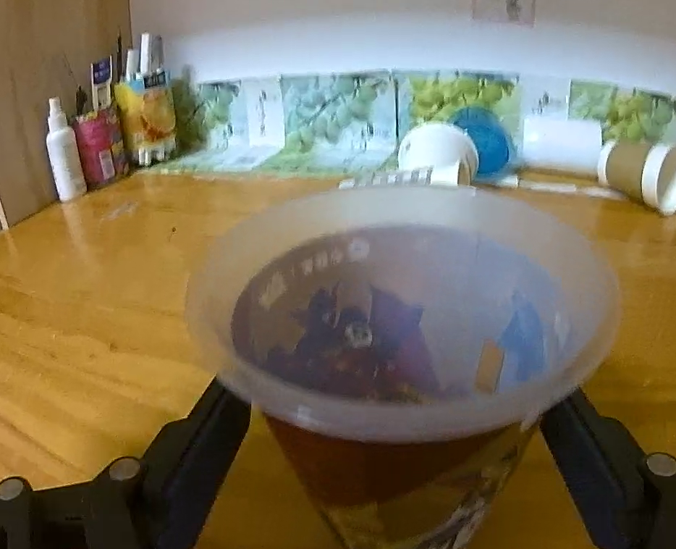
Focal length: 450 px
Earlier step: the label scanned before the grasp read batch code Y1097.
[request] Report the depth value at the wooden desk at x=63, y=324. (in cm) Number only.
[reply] 27.9
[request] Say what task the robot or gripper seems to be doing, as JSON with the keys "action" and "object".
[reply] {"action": "grasping", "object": "plastic cup"}
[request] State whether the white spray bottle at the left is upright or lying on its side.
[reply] upright
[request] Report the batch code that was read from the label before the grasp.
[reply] Y1097
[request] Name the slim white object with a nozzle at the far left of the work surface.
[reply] a spray bottle
